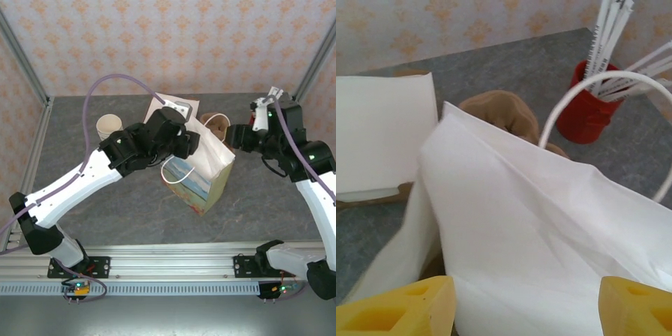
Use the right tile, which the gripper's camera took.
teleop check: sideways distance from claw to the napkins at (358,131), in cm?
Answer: Left 23.9 cm
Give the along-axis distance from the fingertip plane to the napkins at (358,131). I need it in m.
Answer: Around 0.329 m
